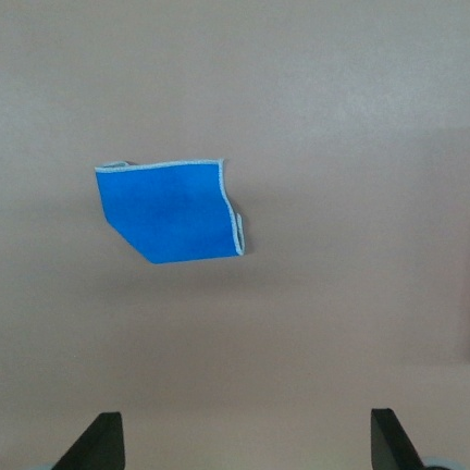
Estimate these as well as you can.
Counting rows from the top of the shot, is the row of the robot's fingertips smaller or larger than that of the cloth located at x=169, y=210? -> larger
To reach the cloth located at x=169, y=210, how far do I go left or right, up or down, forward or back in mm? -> left by 128, up by 83, forward by 407
